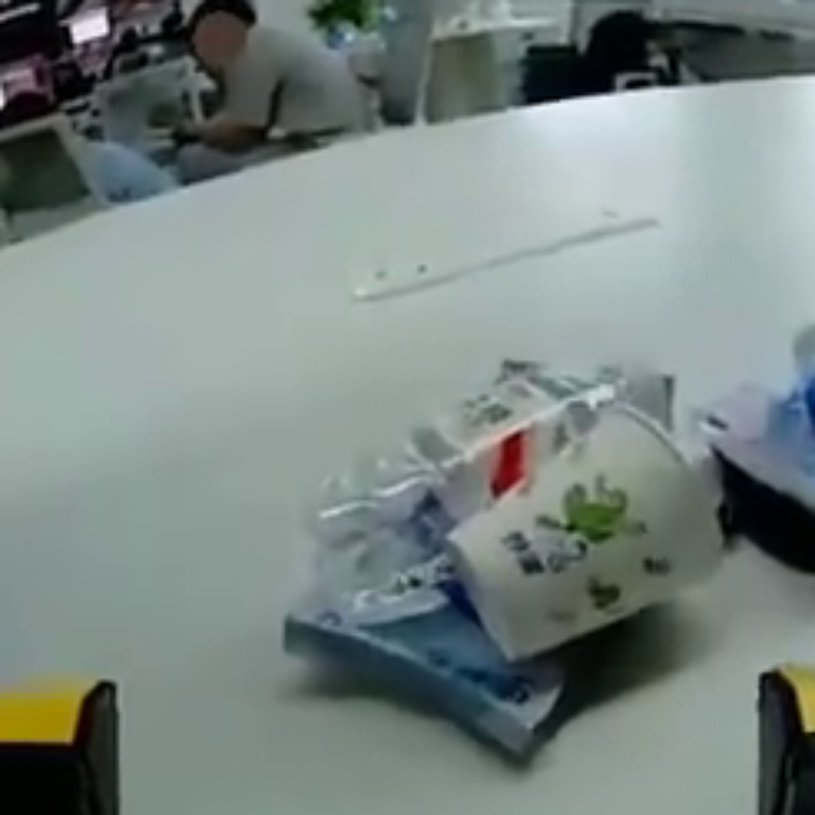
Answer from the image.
Q1. In this picture, how far from the camera is the paper cup?
[A] 51 centimetres
[B] 34 centimetres
[C] 22 centimetres
[D] 15 centimetres
A1. [C] 22 centimetres

Q2. real length of the paper cup?
[A] 4 centimetres
[B] 9 centimetres
A2. [B] 9 centimetres

